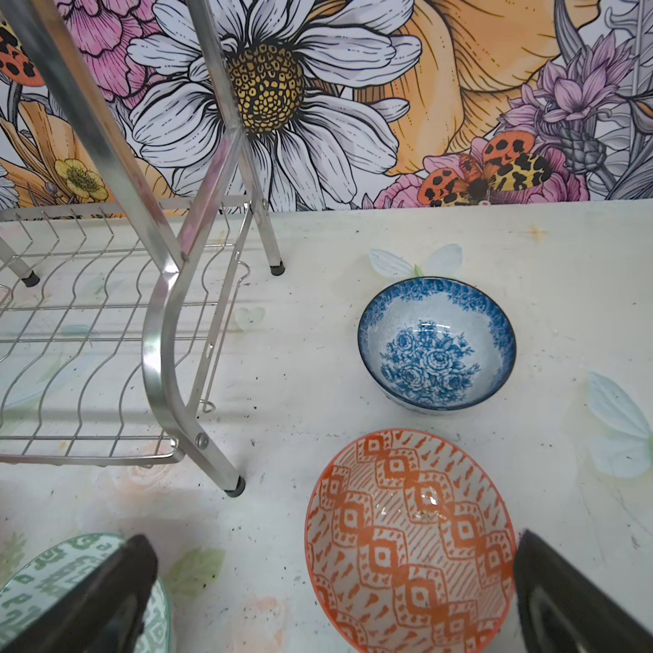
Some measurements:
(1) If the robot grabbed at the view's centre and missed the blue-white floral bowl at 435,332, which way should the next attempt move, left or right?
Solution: right
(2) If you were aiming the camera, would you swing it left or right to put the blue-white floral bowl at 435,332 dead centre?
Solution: right
